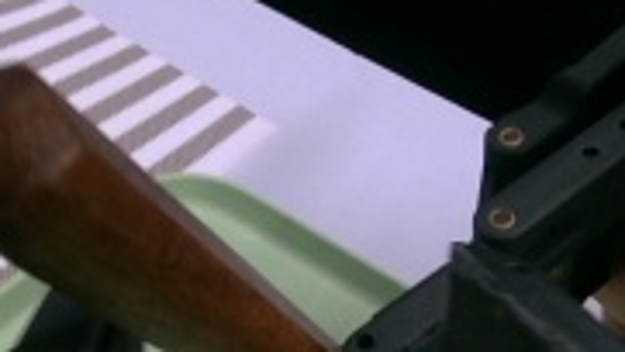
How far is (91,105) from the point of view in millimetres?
347

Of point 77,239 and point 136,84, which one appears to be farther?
point 136,84

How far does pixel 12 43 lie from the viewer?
0.37 metres

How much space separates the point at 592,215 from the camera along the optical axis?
15.6 cm

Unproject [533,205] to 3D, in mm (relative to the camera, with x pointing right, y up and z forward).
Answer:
(41, -6, 148)

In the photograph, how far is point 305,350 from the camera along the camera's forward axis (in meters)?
0.09

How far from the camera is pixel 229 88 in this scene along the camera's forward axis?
0.40 m

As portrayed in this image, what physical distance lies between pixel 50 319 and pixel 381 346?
2.81 inches

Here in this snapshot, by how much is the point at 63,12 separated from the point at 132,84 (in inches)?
2.85

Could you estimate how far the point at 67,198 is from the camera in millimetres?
59

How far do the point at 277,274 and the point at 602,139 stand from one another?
6.45 inches

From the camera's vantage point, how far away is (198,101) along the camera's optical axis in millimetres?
380

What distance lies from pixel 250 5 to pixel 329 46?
5.9 centimetres

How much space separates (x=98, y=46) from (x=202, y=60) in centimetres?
5.7

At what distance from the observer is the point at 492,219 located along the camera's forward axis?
0.487ft

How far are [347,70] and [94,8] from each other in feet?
0.50

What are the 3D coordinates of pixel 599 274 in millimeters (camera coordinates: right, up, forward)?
(67, -24, 183)

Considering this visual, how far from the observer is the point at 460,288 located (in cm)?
9.6

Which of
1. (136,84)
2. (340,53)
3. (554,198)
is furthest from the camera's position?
(340,53)

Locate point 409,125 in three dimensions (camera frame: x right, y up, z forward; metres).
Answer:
(0.052, 0.027, 0.435)

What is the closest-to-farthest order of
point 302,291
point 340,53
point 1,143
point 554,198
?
point 1,143 → point 554,198 → point 302,291 → point 340,53

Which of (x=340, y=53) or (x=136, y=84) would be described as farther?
(x=340, y=53)
